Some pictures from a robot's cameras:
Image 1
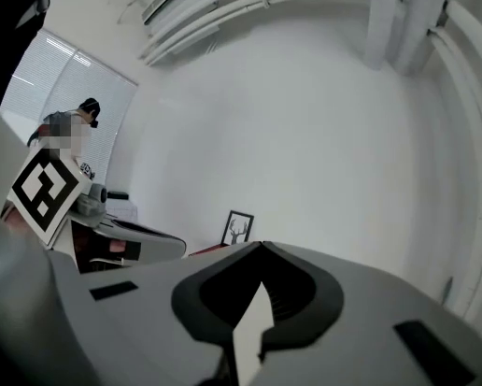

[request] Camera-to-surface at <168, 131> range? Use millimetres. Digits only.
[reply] 1299
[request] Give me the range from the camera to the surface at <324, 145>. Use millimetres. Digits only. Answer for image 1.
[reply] 586
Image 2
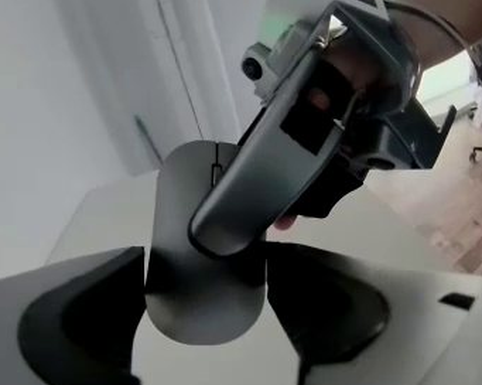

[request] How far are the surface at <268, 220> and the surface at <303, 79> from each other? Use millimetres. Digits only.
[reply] 71
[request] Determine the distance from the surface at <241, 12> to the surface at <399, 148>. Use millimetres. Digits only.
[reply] 1044
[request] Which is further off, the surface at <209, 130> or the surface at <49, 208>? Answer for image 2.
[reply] surface at <209, 130>
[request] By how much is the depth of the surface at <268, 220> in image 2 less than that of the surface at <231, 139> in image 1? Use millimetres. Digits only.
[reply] 769
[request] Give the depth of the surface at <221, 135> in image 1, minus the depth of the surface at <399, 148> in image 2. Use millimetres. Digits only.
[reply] 808
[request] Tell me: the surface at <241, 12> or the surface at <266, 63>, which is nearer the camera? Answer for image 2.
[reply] surface at <266, 63>
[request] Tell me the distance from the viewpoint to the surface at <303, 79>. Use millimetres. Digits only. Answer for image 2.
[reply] 94
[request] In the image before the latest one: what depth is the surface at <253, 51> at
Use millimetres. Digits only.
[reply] 864
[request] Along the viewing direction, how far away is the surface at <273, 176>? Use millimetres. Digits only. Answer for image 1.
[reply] 718
